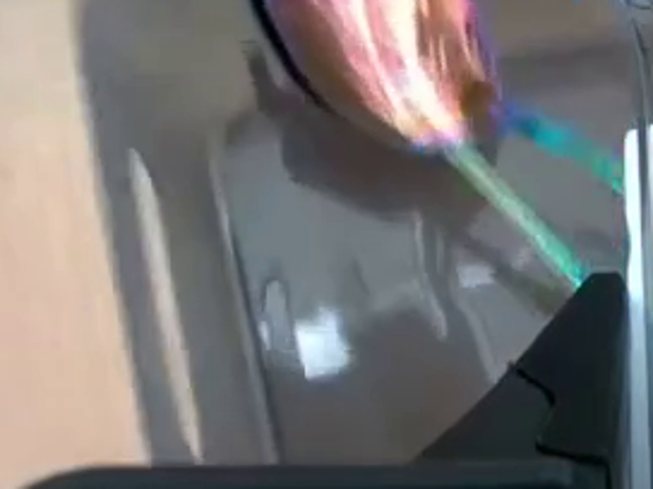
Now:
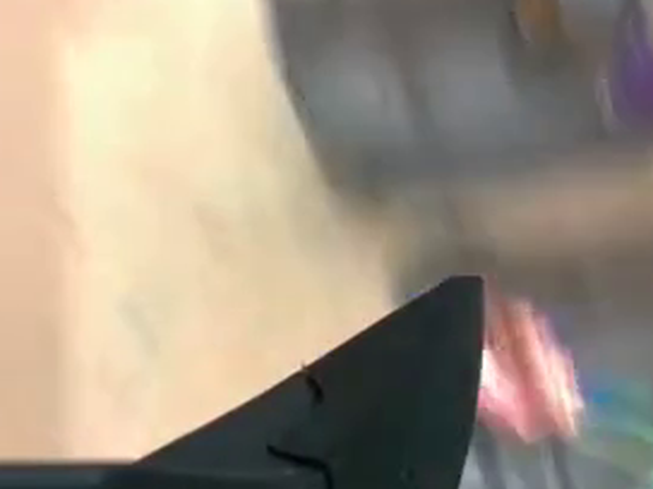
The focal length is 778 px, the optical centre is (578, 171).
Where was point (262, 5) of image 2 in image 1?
out of view
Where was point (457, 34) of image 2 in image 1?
out of view
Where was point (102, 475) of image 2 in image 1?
on the gripper
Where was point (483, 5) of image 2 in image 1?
out of view
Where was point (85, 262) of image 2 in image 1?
out of view
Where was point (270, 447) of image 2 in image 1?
on the gripper
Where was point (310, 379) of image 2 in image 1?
on the gripper
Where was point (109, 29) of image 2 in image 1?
out of view
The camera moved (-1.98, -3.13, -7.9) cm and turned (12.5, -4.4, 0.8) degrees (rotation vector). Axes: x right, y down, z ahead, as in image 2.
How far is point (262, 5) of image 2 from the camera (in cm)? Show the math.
In image 1: out of view, so can't triangulate
Estimated depth ≈ 34.0 cm
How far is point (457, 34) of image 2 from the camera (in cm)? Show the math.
In image 1: out of view, so can't triangulate
Estimated depth ≈ 35.3 cm
